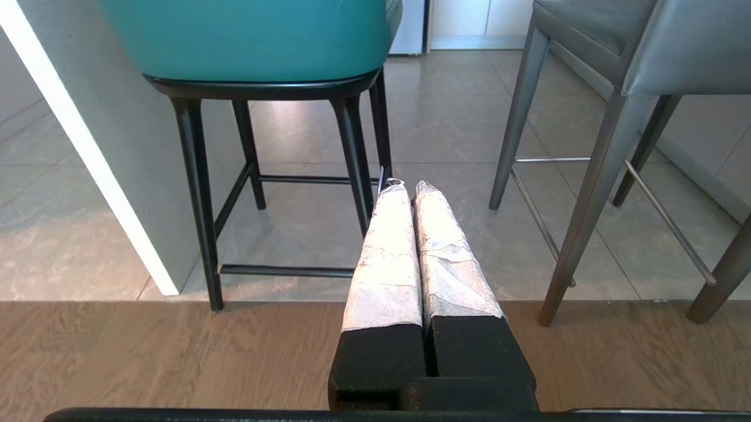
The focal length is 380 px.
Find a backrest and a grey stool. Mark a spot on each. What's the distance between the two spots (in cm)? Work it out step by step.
Backrest: pixel (191, 40), depth ~ 48.9 cm
Grey stool: pixel (666, 47), depth ~ 50.0 cm
Difference in the image plane ~ 62.4 cm
Depth difference = 50.0 - 48.9 = 1.1 cm
Straight-line distance = sqrt(difference in the image plane**2 + depth difference**2) = sqrt(62.4**2 + 1.1**2) = 62.4 cm
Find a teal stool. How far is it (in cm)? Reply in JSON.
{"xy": [238, 50], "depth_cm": 49.7}
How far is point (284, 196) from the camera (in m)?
1.254
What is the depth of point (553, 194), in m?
1.244
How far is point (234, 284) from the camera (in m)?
0.975
